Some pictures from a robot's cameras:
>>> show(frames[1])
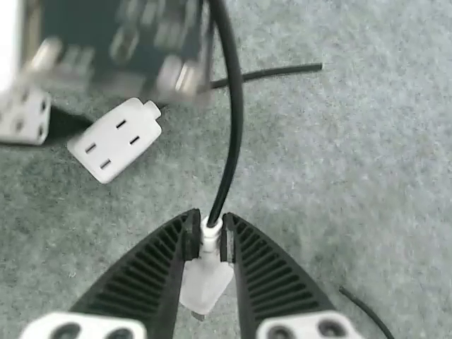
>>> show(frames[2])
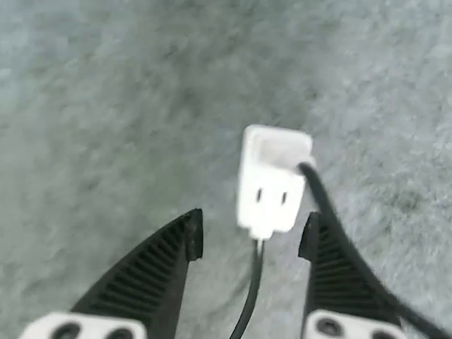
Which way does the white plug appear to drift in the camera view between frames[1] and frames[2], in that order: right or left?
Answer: right
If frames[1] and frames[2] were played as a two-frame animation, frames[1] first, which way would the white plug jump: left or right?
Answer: right
